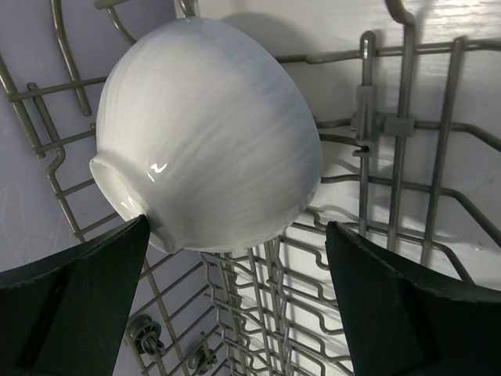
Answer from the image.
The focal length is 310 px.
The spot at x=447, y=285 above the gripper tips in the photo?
no
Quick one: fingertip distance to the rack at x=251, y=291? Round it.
5 in
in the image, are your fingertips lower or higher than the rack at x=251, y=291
higher
